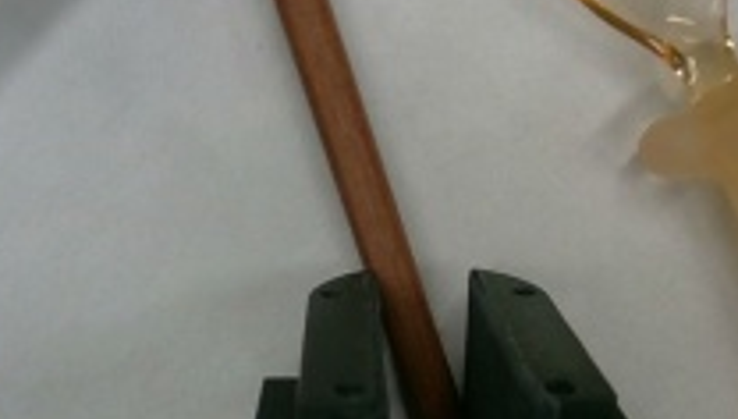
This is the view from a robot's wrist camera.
- nearer of the point at (157, 221) and the point at (544, 403): The point at (544, 403)
- real distance the point at (622, 15) to the point at (544, 403): 6.9 centimetres
- the point at (622, 15) z distance from camera: 11.7 centimetres
- Euclidean the point at (604, 58)–the point at (246, 15): 5.3 centimetres
